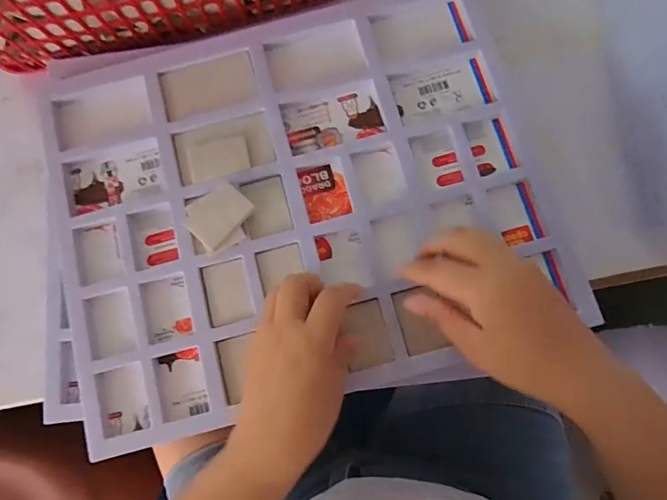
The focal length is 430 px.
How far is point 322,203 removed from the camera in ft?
1.269

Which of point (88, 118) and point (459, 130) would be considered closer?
point (459, 130)

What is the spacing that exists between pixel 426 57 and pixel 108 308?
37.2 centimetres

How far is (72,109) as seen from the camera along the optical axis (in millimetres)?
426

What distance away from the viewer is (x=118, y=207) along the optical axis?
1.285ft

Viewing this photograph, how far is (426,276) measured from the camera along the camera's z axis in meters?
0.290

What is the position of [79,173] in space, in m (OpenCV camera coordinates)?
(-0.241, -0.072, 0.406)

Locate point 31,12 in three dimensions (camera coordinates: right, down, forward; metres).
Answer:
(-0.265, -0.206, 0.383)

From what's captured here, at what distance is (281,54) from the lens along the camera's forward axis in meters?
0.420

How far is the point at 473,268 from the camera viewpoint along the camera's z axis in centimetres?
27.4

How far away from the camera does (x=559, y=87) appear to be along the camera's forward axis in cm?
44.9

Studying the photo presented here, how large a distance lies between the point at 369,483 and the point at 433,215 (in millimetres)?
235

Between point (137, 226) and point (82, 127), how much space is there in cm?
13.4

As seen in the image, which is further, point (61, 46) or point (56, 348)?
point (61, 46)

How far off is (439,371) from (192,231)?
240 mm

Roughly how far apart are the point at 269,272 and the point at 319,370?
4.50 inches

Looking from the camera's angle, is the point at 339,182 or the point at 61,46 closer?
the point at 339,182

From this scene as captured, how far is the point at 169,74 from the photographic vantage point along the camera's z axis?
413 mm

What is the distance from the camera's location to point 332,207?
1.264 feet

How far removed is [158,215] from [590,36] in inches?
17.94

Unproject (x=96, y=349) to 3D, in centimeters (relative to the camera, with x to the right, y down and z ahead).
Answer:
(-20.3, 8.6, 35.9)
